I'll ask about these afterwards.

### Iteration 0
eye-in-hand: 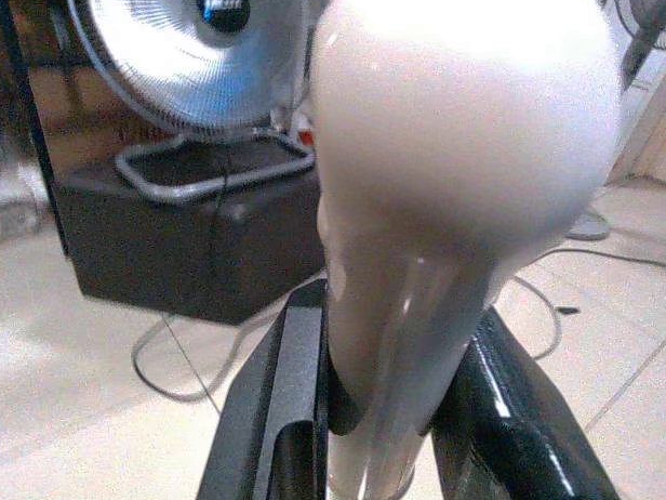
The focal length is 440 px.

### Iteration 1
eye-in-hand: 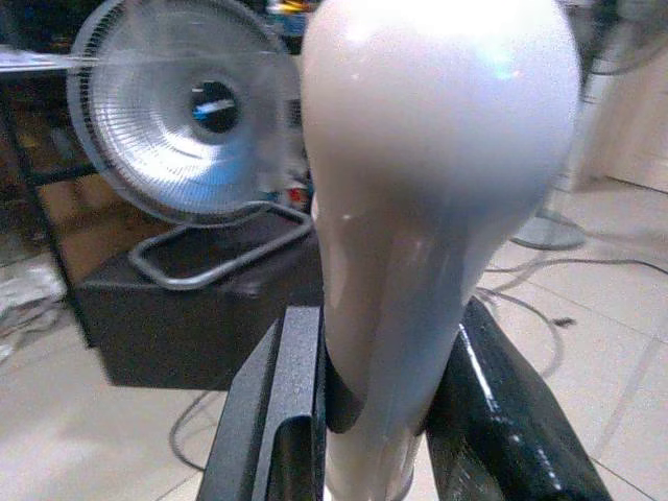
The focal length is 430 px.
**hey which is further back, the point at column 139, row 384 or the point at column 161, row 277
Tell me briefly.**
I think the point at column 139, row 384.

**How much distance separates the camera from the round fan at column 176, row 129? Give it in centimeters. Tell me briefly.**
Close to 74.0 cm.

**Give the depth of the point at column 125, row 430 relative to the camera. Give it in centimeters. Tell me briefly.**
Around 85.0 cm.

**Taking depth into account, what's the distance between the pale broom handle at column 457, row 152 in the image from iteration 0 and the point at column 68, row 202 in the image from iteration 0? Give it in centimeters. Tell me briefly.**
I'd say 91.3 cm.

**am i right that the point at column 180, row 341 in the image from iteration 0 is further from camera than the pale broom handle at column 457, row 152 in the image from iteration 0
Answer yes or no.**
yes

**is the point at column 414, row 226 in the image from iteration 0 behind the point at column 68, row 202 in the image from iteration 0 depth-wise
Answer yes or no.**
no

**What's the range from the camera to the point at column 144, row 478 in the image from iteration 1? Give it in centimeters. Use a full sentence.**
The camera is 77.6 cm from the point at column 144, row 478 in the image from iteration 1.

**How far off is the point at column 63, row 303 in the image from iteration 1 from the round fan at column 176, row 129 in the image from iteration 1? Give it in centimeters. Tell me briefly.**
It's about 63.5 cm.

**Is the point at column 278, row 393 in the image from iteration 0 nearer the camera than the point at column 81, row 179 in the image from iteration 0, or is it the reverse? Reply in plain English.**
Going with the point at column 278, row 393 in the image from iteration 0.

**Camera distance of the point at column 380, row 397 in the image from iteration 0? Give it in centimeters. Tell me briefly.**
That's 6.6 cm.

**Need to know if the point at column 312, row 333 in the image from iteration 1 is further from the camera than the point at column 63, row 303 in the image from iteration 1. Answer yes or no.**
no

